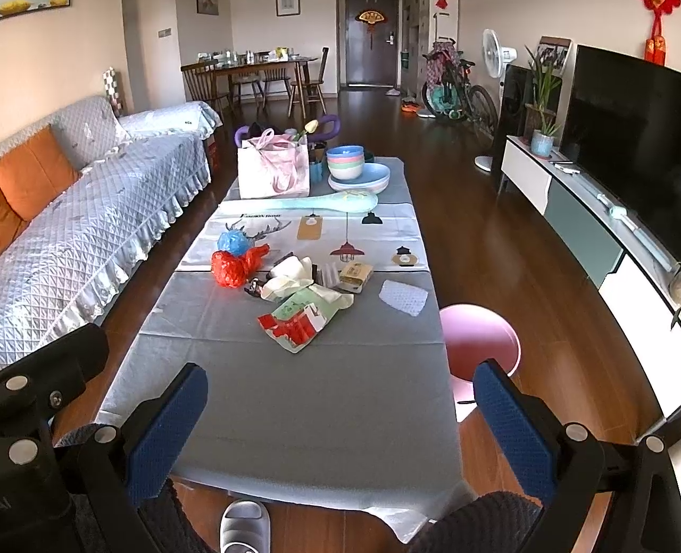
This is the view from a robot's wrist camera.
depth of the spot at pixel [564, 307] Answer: Depth: 1.15 meters.
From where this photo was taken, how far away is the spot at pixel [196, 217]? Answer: The depth is 1.72 meters.
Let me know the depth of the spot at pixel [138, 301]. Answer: Close to 1.18 meters.
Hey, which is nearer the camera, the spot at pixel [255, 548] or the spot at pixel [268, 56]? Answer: The spot at pixel [255, 548].
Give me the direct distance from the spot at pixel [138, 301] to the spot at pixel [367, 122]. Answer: The distance is about 2.97 meters.
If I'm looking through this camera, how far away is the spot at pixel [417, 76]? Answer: I'd say 3.83 meters.
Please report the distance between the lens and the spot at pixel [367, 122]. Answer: It's about 3.27 meters away.
